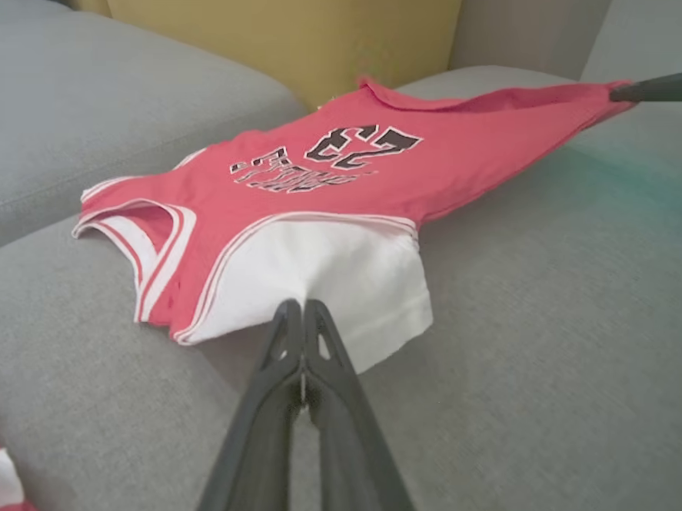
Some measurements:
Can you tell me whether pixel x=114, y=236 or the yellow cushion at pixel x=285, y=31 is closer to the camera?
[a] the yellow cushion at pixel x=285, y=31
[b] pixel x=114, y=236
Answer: [b] pixel x=114, y=236
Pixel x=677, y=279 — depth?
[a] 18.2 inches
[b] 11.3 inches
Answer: [b] 11.3 inches
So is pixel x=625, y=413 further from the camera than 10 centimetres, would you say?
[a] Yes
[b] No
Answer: [a] Yes
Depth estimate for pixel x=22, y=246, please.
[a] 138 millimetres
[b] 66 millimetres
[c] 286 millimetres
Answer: [c] 286 millimetres
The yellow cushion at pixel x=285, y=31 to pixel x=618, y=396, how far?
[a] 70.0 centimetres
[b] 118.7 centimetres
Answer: [a] 70.0 centimetres
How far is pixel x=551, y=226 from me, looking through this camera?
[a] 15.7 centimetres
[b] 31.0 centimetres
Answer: [b] 31.0 centimetres
